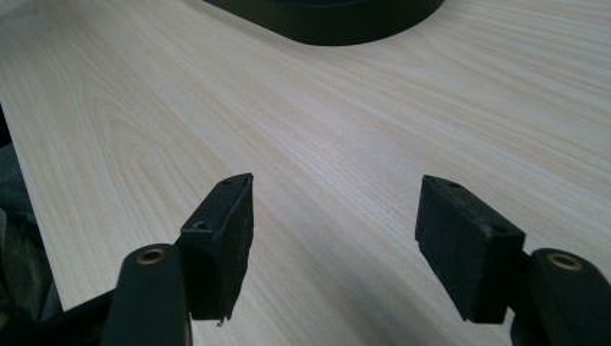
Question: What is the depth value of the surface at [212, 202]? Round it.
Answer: 3 in

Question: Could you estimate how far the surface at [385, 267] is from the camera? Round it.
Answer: 5 in

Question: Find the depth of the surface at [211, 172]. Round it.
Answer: 7 in

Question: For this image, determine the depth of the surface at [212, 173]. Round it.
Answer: 7 in

